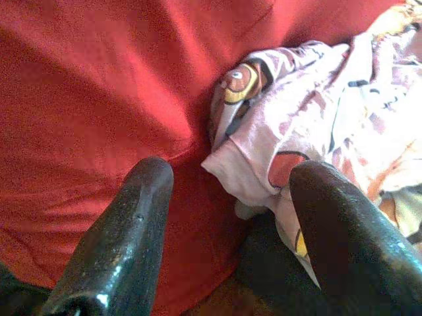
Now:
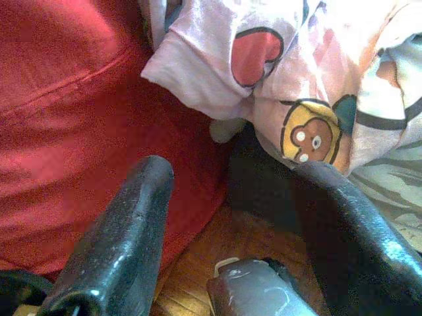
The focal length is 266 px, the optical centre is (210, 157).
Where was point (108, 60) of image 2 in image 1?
[180, 151]
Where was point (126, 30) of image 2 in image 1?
[199, 132]
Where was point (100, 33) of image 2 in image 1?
[183, 135]
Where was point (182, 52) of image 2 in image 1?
[234, 156]
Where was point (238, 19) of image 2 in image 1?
[280, 143]
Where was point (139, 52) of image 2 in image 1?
[202, 148]
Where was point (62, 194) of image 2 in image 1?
hidden
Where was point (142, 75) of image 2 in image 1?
[201, 165]
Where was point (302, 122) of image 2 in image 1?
hidden
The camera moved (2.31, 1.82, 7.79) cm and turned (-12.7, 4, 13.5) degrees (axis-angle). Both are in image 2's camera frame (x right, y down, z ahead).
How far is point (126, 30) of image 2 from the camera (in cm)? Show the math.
In image 1: (199, 132)
Lens distortion: small
With the camera's turn undone = (199, 132) rotated by (12.7, -4, -13.5) degrees = (166, 76)
Shift in y = 76 − 30 = 46 px
Pixels from centre = 76 − 157 = -81 px
Depth = (focal length × move down − pixels from centre × move ahead) / shift = (266 × 1.82 − (-81) × 7.79) / 46 = (484.12 − (-630.99)) / 46 = 1115.11 / 46 = 24.2 cm
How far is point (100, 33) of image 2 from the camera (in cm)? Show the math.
In image 1: (183, 135)
Lens distortion: small
With the camera's turn undone = (183, 135) rotated by (12.7, -4, -13.5) degrees = (151, 83)
Shift in x = 151 − 100 = 51 px
Pixels from centre = 151 − 210 = -59 px
Depth = (focal length × move right − pixels from centre × move ahead) / shift = (266 × 2.31 − (-59) × 7.79) / 51 = (614.46 − (-459.61)) / 51 = 1074.07 / 51 = 21.1 cm
